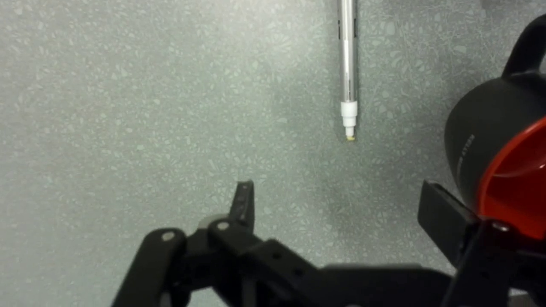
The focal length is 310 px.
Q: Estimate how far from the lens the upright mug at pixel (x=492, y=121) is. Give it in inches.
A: 5.9 inches
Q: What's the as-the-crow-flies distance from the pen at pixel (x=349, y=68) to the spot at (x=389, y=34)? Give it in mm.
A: 31 millimeters
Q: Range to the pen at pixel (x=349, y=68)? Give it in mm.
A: 206 millimeters
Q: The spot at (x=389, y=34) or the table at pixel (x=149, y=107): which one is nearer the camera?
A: the spot at (x=389, y=34)
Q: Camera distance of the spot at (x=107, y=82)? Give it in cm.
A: 25.0 centimeters
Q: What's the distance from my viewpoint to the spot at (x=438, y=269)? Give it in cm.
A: 25.9 centimeters
